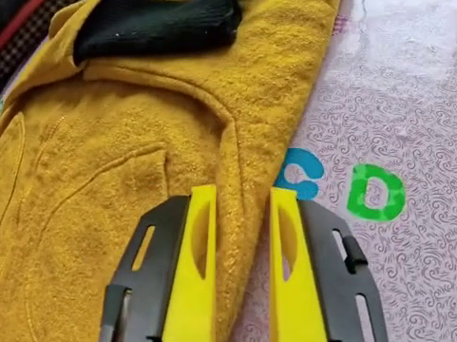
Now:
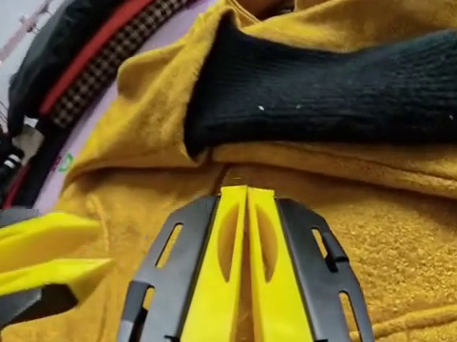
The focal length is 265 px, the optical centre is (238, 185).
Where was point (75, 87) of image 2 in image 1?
[13, 42]
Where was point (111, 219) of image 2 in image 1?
[26, 124]
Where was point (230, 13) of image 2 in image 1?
out of view
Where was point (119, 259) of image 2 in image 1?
[26, 145]
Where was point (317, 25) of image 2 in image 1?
out of view
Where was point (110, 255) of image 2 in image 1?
[22, 144]
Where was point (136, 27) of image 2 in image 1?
out of view
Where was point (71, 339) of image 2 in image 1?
out of view
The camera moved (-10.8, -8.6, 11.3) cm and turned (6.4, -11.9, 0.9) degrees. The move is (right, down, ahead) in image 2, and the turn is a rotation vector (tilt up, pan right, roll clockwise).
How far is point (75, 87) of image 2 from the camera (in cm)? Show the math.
Same point in image 1: (13, 42)
Lens distortion: too large to triangulate
Estimated depth ~ 57.3 cm
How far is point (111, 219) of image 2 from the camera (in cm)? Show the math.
Same point in image 1: (26, 124)
Lens distortion: too large to triangulate
Estimated depth ~ 27.6 cm
